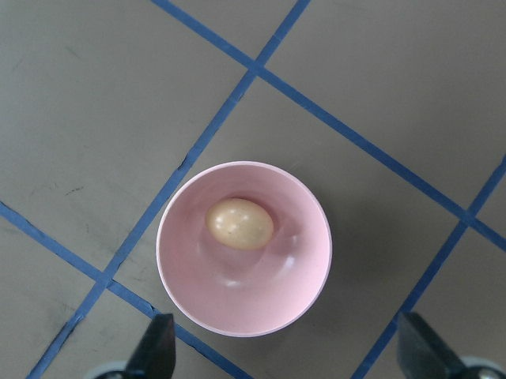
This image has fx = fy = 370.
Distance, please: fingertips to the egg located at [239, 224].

My estimate: 15.4 centimeters.

